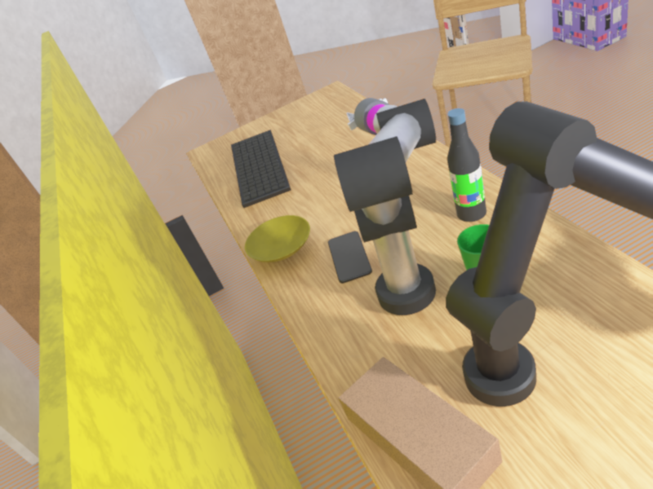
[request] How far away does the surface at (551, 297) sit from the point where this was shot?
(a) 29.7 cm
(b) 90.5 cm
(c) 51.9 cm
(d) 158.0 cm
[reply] b
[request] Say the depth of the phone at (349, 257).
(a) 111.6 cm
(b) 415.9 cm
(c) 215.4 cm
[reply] a
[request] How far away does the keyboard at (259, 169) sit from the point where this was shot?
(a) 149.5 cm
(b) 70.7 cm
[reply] a
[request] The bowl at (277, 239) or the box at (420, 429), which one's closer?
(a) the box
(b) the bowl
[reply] a
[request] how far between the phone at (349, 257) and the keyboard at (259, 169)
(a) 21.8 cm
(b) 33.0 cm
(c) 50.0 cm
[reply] c
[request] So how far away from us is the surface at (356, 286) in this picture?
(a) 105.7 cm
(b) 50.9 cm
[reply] a
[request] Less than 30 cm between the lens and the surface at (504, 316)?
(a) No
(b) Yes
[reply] a
